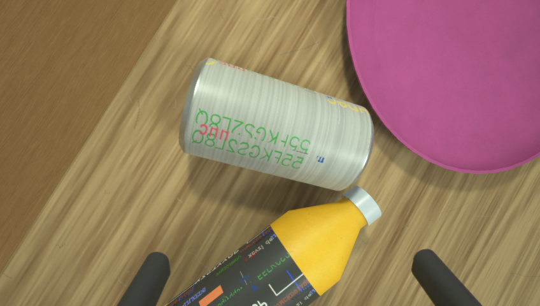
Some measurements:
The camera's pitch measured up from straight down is 11 degrees.
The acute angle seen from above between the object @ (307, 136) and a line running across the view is 15 degrees.
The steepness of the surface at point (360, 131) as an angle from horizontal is 19 degrees.
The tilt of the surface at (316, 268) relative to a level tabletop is 3 degrees.
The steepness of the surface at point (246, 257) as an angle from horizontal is 70 degrees.
